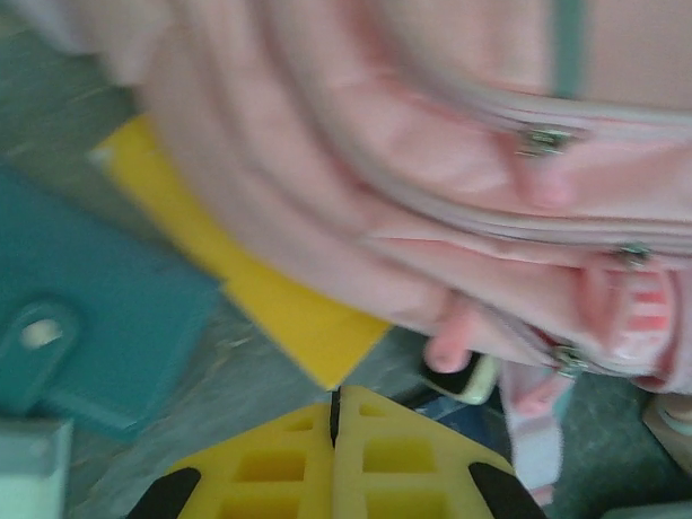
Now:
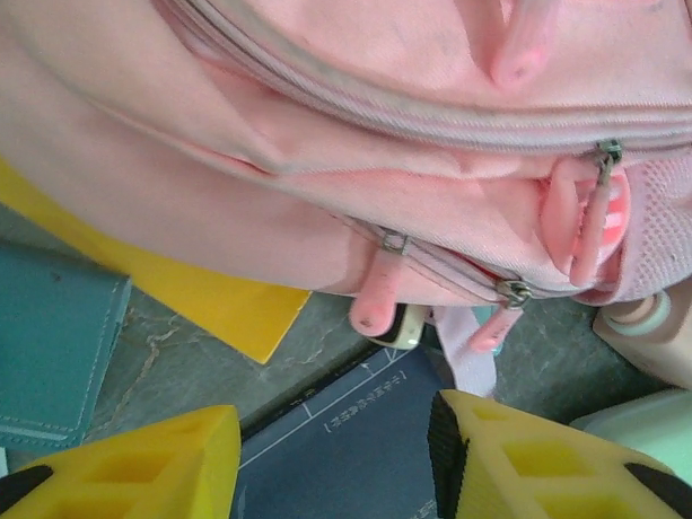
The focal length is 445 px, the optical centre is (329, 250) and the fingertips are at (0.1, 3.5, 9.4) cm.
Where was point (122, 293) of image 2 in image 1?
[210, 296]
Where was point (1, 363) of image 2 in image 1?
[90, 340]
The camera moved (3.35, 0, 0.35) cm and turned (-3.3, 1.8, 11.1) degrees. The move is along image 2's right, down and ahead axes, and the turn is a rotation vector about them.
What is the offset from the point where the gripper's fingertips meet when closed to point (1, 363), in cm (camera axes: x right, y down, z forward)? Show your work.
Same point in image 1: (90, 340)
Lens distortion: small
Without the rotation = (90, 340) rotated by (3.3, -1.8, -11.1) degrees = (95, 361)
Shift in x = 95 - 1 = 94 px
Pixels from centre = 95 - 329 = -234 px
Depth = (focal length * move right - pixels from centre * move ahead) / shift = (445 * 3.35 - (-234) * 0.35) / 94 = (1490.75 - (-81.9)) / 94 = 1572.65 / 94 = 16.7 cm
Right of the camera ~ -12.5 cm
Down from the camera ~ 4.3 cm
From the fingertips = (right, down, depth) - fingertips = (-12.5, 4.3, 16.7) - (0.1, 3.5, 9.4) = (-12.6, 0.8, 7.3) cm
Is that point where the fingertips would close? no
